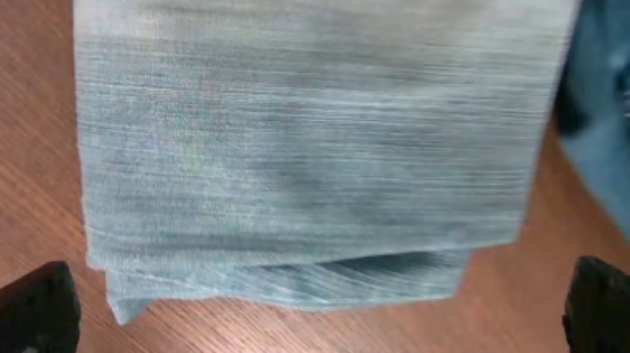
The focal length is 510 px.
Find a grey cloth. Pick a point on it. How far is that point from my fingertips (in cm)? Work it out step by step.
Where the fingertips would meet: at (321, 287), depth ≈ 9.5 cm
Grey cloth: at (313, 89), depth ≈ 16.2 cm
Forward = object depth - fingertip depth = 16.2 - 9.5 = 6.7 cm
Right of the fingertips ≈ -0.3 cm
Down from the fingertips ≈ -4.0 cm
Distance = √(forward² + right² + down²) = √(6.7² + (-0.3)² + (-4.0)²) = 7.8 cm
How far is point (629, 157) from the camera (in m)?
0.233
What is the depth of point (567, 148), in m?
0.230
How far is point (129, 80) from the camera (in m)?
0.159
